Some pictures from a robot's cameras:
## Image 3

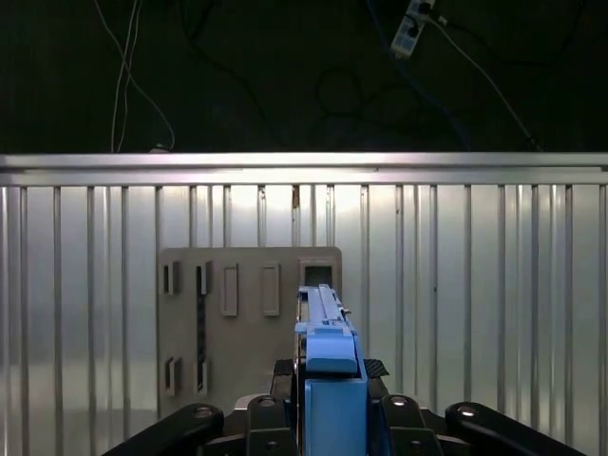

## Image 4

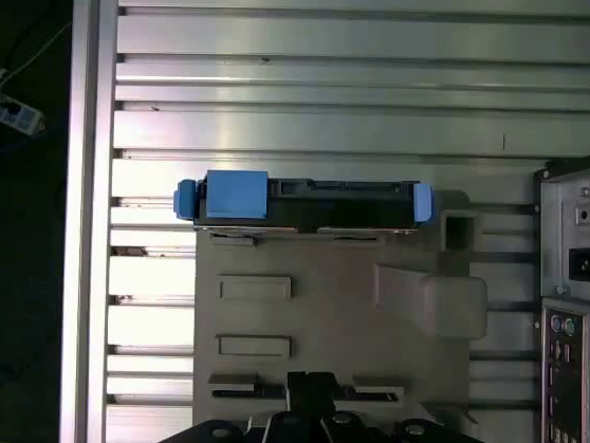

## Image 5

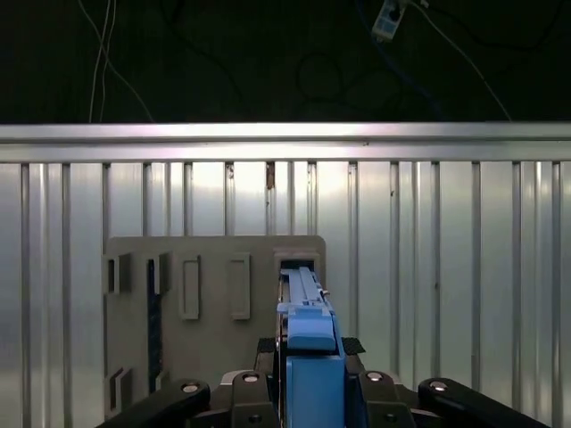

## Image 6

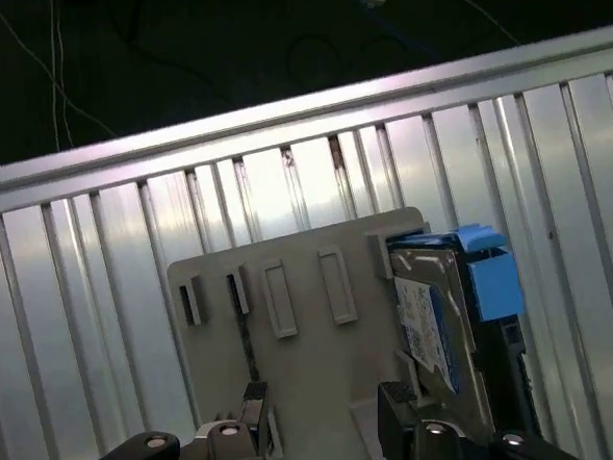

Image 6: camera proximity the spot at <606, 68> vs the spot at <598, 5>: The spot at <606, 68>
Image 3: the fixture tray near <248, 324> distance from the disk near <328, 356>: 31.6 cm
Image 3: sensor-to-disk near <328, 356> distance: 12.5 cm
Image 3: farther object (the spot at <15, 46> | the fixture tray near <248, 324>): The spot at <15, 46>
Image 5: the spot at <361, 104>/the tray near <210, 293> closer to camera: The tray near <210, 293>
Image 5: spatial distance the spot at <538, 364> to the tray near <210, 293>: 32.4 cm
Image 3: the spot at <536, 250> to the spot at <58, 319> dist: 56.4 cm
